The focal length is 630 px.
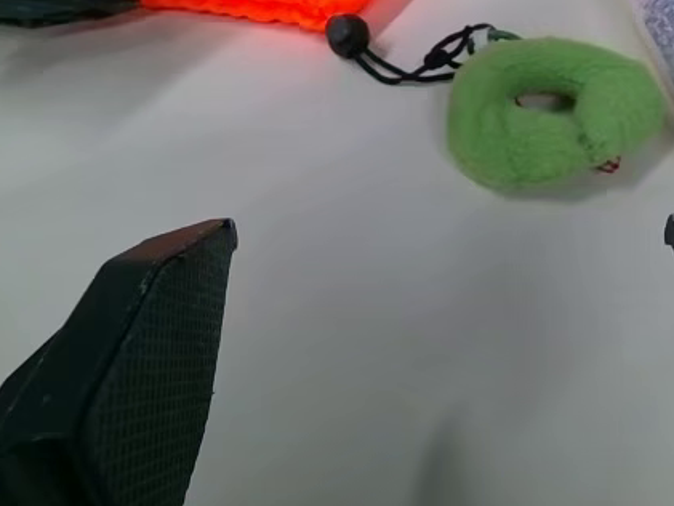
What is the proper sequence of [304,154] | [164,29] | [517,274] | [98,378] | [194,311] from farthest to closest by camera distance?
[164,29], [304,154], [517,274], [194,311], [98,378]

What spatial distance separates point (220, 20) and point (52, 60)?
2.64 inches

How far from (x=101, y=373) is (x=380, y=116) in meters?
0.17

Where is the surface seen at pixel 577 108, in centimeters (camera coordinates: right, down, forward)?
(7.5, -4.5, 18.9)

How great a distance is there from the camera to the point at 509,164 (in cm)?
18.4

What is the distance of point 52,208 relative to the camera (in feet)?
0.67

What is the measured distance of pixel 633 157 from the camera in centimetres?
19.6

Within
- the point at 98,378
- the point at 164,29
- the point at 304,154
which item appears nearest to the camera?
the point at 98,378

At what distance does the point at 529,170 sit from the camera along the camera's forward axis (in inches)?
7.20

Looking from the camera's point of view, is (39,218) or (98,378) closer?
(98,378)

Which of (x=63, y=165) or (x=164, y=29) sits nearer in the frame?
(x=63, y=165)

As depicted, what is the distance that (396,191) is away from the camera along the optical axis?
0.20 meters

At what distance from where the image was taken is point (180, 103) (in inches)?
9.06

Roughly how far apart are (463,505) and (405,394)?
1.10 inches

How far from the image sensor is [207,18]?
26.3 centimetres

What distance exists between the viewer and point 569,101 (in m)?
0.20

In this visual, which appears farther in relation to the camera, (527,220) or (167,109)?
(167,109)

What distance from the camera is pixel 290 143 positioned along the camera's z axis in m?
0.21

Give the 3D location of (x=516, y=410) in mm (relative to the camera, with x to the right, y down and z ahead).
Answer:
(43, 37, 149)

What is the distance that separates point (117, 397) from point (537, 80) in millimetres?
176

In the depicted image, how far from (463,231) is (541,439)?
6.4 centimetres

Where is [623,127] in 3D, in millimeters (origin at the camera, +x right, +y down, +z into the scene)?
(87, -38, 182)

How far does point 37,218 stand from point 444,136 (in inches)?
5.15
